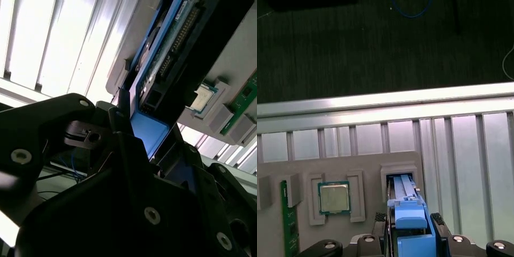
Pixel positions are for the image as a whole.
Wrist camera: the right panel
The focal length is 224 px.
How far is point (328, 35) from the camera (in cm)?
109.0
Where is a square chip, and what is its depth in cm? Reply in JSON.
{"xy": [333, 198], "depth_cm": 25.5}
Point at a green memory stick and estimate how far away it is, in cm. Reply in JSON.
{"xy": [288, 225], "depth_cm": 24.7}
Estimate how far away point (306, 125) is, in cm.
27.6
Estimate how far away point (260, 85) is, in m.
1.087
